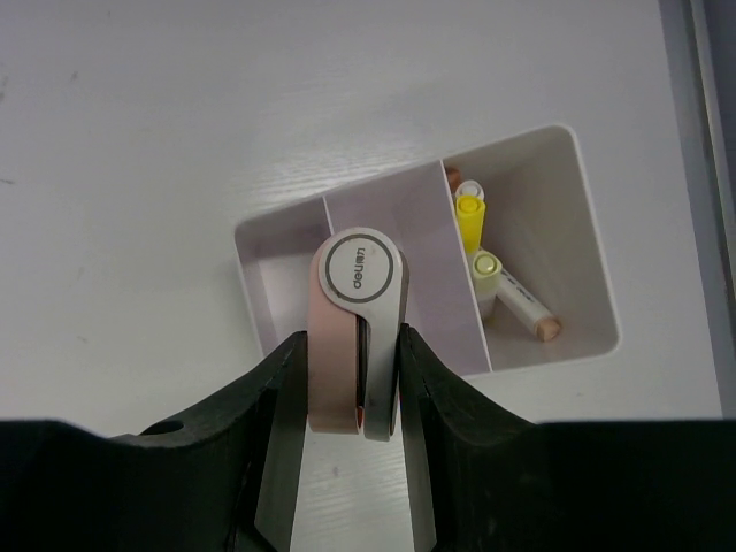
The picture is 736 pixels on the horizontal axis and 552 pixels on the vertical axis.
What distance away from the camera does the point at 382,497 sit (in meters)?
0.303

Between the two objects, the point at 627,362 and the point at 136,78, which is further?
the point at 627,362

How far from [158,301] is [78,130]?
0.390ft

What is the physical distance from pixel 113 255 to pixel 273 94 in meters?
0.146

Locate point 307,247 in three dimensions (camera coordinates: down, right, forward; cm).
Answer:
(-2.1, -4.1, 29.7)

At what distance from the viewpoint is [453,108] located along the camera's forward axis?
1.038 ft

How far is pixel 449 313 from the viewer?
0.221 metres

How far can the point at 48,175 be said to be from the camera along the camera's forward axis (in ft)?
0.919

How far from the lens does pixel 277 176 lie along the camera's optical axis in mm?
299

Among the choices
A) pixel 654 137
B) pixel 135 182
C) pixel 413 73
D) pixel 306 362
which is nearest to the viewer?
pixel 306 362

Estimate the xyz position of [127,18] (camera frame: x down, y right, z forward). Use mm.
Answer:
(-168, -157, 289)

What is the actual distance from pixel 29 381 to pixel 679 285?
0.448 meters

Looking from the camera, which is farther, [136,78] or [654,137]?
[654,137]

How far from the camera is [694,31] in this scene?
358 mm

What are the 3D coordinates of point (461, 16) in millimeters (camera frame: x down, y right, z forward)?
(-186, 65, 319)

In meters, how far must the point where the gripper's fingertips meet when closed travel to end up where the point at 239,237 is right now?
0.109

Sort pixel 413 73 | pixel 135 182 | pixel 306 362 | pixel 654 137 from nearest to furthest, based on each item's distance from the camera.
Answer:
pixel 306 362, pixel 135 182, pixel 413 73, pixel 654 137

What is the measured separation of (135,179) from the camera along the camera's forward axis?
287 mm

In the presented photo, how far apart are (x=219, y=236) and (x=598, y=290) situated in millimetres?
222

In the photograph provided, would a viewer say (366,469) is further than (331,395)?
Yes

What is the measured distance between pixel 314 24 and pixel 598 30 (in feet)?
0.686

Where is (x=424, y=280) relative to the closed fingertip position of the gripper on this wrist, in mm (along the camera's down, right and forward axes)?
(-19, 34, 93)

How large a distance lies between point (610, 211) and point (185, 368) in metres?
0.315

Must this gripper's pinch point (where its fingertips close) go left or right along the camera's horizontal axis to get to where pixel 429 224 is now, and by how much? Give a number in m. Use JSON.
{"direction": "right", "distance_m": 0.034}

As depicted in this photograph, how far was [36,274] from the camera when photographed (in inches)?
10.93

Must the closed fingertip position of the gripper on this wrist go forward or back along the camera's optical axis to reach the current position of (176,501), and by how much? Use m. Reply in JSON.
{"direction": "back", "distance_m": 0.095}

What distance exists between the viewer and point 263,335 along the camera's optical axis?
0.844 feet
